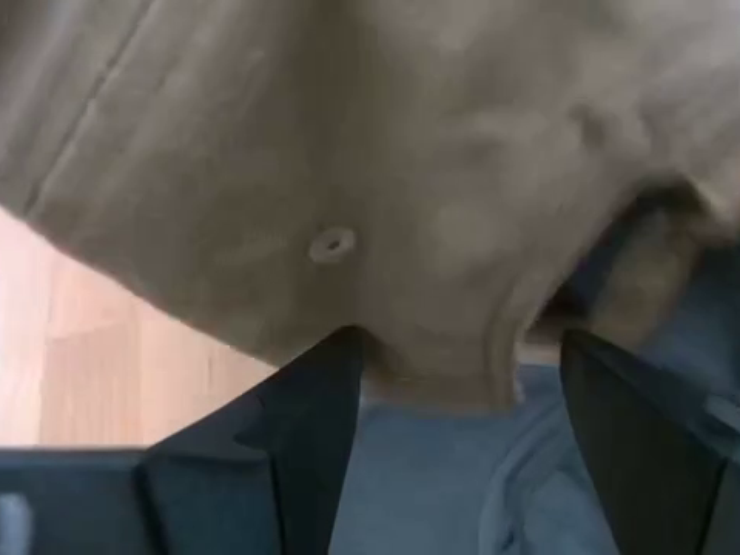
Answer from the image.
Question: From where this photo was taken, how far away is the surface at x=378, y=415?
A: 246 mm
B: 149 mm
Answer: A

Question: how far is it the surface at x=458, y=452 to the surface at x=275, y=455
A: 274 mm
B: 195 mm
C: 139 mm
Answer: B

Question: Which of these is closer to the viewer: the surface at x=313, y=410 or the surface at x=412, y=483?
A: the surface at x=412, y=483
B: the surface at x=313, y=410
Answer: B

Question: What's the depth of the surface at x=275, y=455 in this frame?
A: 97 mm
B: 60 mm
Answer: B

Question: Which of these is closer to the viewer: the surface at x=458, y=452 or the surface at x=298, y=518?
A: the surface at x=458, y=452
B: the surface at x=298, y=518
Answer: B

